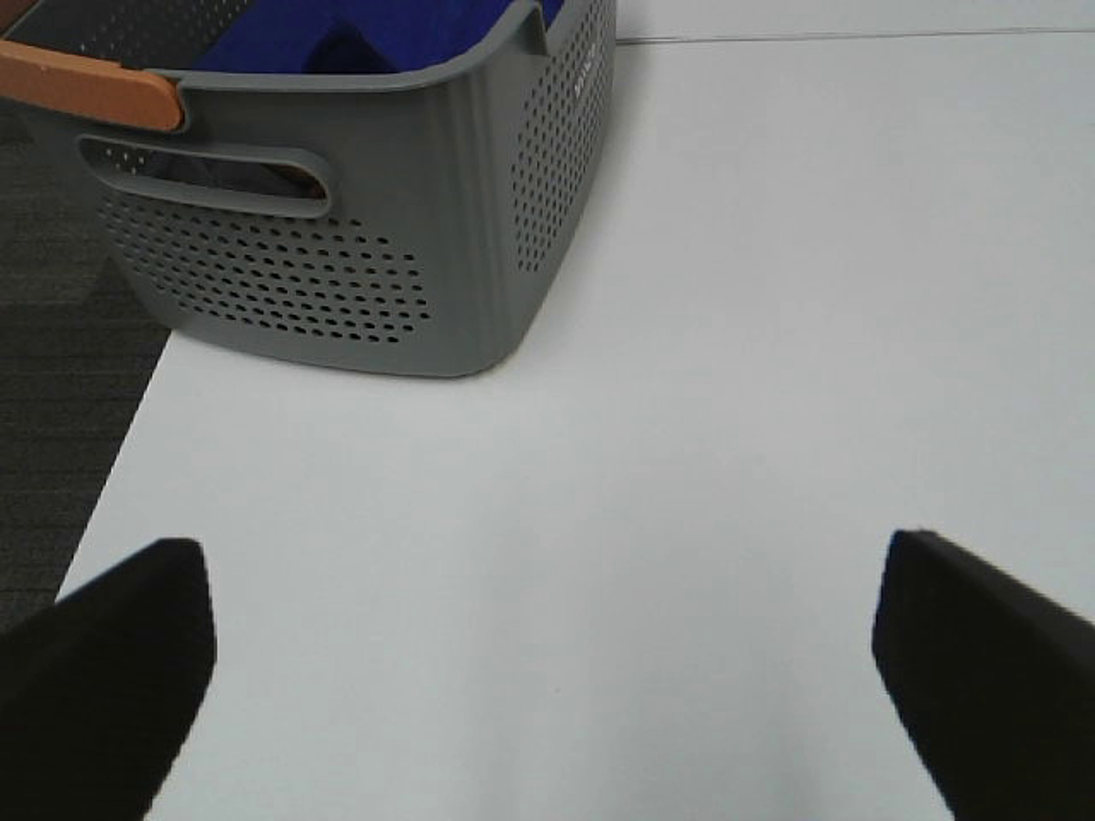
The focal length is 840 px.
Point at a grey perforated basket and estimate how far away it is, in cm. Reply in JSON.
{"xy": [361, 257], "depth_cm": 39.5}
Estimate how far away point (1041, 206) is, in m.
0.540
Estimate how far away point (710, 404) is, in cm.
45.1
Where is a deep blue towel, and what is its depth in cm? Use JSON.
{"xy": [385, 31], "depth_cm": 52.4}
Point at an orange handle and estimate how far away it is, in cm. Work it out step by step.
Pixel: (86, 88)
Endpoints: (84, 117), (96, 58)
Span in pixels = sqrt((96 - 84)^2 + (117 - 58)^2) = 60 px
Actual span ≈ 2.5 cm
Distance = focal length * actual span / span in pixels = 840 * 2.5 / 60 = 35.0 cm
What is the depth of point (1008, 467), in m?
0.416
